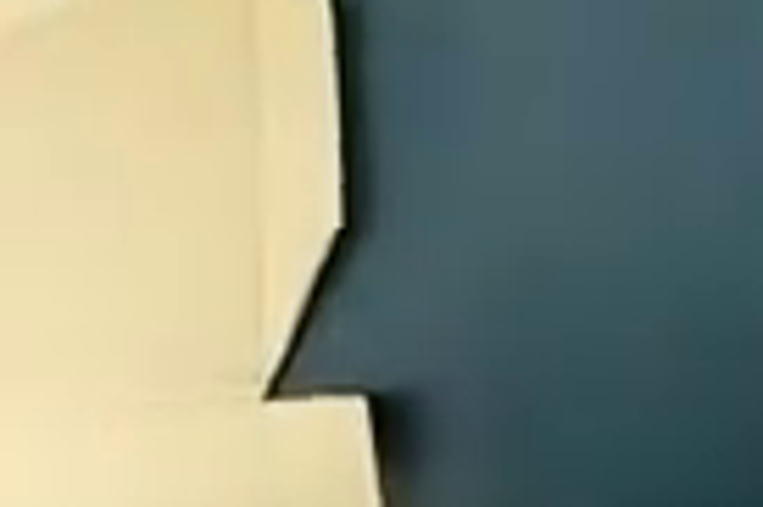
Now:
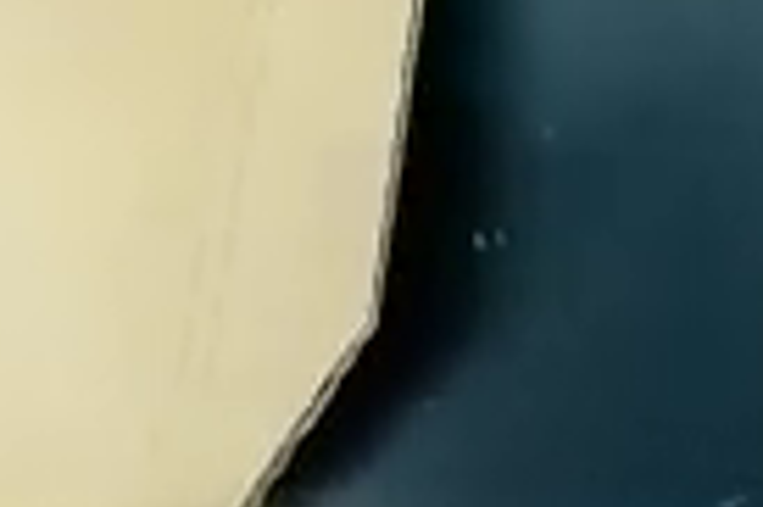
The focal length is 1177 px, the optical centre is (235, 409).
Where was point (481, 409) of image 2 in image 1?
[380, 250]
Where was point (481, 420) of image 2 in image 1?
[381, 254]
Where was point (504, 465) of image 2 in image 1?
[392, 268]
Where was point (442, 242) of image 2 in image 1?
[353, 190]
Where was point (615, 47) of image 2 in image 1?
[407, 102]
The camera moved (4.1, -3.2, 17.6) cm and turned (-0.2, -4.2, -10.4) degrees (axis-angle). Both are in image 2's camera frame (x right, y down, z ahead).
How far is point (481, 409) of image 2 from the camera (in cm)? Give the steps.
Same point in image 1: (380, 250)
Lens distortion: small
Corrected for the turn = (380, 250) rotated by (0.2, 4.2, 10.4) degrees = (495, 281)
Parallax in y = 281 − 409 = -128 px
Pixels from centre = 281 − 409 = -128 px
Depth = (focal length × move down − pixels from centre × move ahead) ÷ parallax = (1177 × (-3.2) − (-128) × 17.6) ÷ (-128) = (-3766.4 − (-2252.8)) ÷ (-128) = -1513.6 ÷ (-128) = 11.8 cm
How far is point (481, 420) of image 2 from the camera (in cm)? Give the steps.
Same point in image 1: (381, 254)
Lens distortion: small
Corrected for the turn = (381, 254) rotated by (0.2, 4.2, 10.4) degrees = (496, 285)
Parallax in y = 285 − 420 = -135 px
Pixels from centre = 285 − 409 = -124 px
Depth = (focal length × move down − pixels from centre × move ahead) ÷ parallax = (1177 × (-3.2) − (-124) × 17.6) ÷ (-135) = (-3766.4 − (-2182.4)) ÷ (-135) = -1584 ÷ (-135) = 11.7 cm
